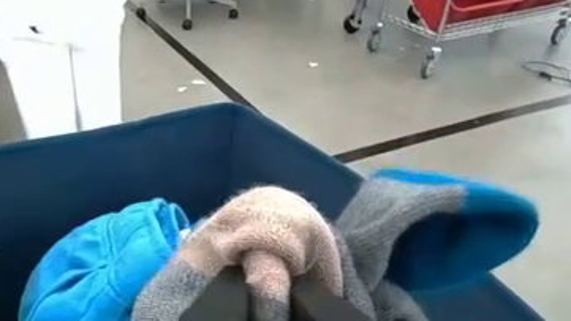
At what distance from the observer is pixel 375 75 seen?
9.534 ft

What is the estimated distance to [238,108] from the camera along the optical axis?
1.254 feet

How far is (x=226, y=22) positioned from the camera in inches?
134.46

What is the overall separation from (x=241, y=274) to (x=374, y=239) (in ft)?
0.110

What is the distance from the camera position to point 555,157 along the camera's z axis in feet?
7.684

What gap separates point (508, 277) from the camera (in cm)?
169.0

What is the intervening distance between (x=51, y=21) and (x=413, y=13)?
2.337 meters

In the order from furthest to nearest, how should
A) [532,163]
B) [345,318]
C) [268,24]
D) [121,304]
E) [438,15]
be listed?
[268,24], [438,15], [532,163], [121,304], [345,318]

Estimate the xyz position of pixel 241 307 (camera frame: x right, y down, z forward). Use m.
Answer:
(-0.007, 0.024, 0.083)

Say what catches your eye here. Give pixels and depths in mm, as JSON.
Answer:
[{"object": "grey sock", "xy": [344, 255], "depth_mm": 112}]

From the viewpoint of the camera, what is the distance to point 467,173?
7.144 ft

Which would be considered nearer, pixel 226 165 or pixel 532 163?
pixel 226 165

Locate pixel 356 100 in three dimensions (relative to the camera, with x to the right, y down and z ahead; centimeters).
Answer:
(34.1, -29.1, 264.0)

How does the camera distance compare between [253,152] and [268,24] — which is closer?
[253,152]

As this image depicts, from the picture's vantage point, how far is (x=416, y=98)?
8.872ft

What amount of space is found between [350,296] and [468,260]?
0.125 feet

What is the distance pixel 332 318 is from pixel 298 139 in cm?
27.7

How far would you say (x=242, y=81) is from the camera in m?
2.718
